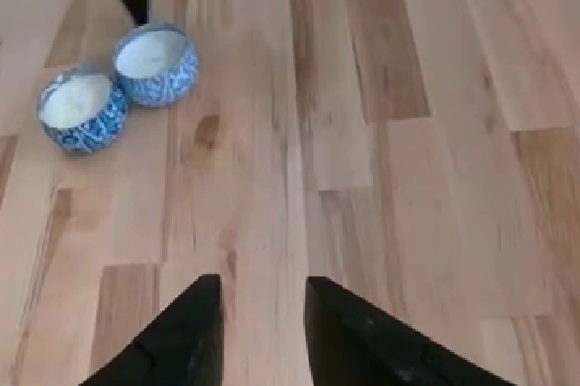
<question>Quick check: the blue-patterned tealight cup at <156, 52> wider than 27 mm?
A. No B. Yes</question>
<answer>B</answer>
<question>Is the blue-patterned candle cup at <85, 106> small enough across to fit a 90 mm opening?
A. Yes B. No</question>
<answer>A</answer>
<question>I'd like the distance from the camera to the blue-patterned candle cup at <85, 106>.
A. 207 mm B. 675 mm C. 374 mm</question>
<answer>C</answer>
